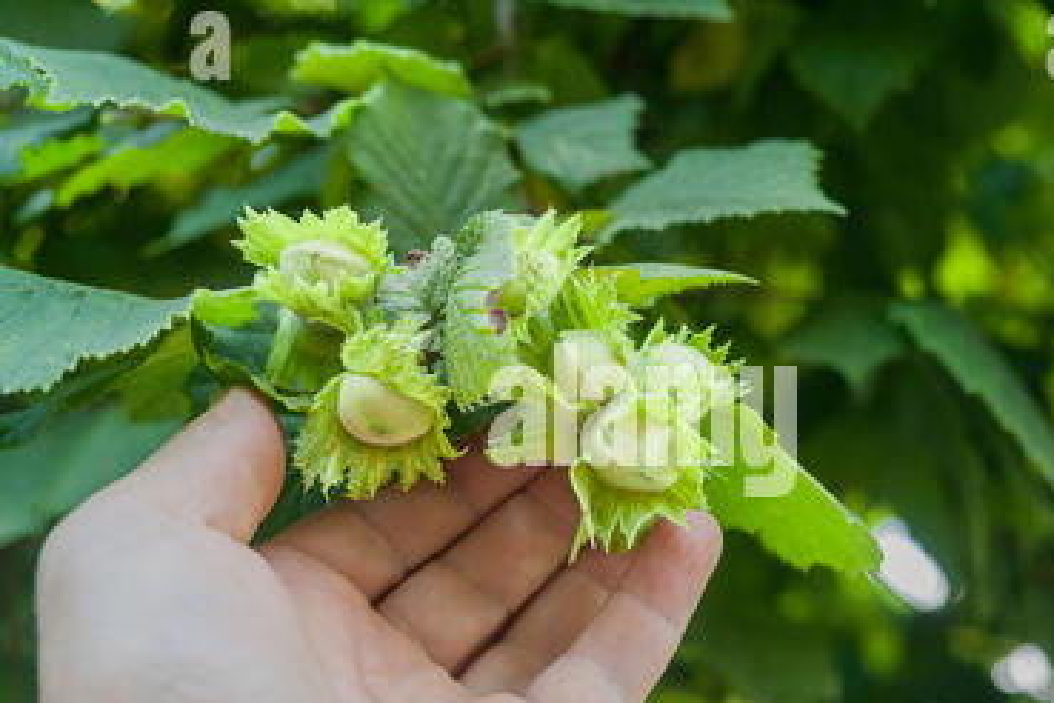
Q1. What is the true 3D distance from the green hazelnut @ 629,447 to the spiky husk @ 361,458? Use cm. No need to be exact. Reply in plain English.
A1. 6 cm

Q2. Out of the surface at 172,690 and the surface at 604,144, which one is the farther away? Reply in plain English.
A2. The farther one is the surface at 604,144.

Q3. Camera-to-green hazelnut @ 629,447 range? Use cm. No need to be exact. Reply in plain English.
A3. Somewhere near 34 cm.

